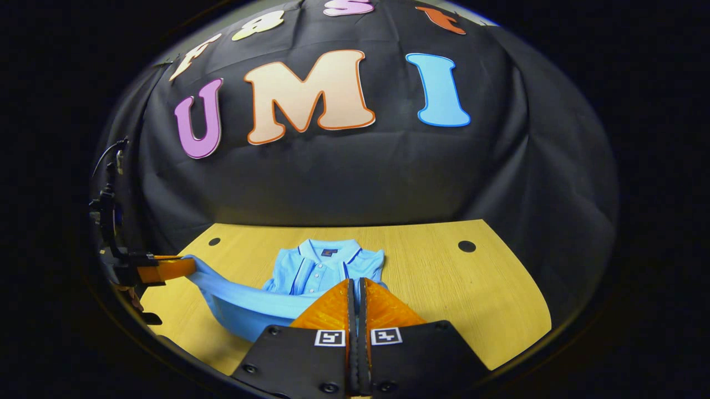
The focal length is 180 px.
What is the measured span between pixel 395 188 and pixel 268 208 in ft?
1.351

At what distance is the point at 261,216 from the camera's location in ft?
1.835

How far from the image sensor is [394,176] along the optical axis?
485 mm

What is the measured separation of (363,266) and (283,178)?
35.2cm

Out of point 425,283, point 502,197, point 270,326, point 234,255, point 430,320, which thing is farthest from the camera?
point 502,197

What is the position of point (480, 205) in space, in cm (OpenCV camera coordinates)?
(46.9, 0.5, 54.7)

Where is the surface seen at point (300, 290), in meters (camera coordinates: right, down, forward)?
(-0.114, 0.205, 0.319)

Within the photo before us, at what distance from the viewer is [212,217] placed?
1.819 ft

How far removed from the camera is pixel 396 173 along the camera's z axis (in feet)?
1.577

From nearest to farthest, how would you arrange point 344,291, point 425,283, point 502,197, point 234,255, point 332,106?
1. point 344,291
2. point 425,283
3. point 332,106
4. point 234,255
5. point 502,197

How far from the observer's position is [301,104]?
382mm

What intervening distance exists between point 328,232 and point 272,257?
198 millimetres

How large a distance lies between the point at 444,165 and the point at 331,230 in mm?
419

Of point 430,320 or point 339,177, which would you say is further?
point 339,177

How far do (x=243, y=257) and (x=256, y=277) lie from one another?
11.2 centimetres

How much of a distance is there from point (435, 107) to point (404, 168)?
22.7cm

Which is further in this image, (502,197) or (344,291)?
(502,197)

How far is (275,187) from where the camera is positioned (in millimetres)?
499

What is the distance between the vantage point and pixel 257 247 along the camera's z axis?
47.4 centimetres

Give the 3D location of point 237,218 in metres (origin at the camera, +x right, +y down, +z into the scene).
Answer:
(-0.448, 0.059, 0.561)

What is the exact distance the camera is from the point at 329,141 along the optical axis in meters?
0.436

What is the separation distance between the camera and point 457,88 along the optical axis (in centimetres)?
35.5

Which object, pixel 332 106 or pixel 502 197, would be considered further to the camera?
pixel 502 197
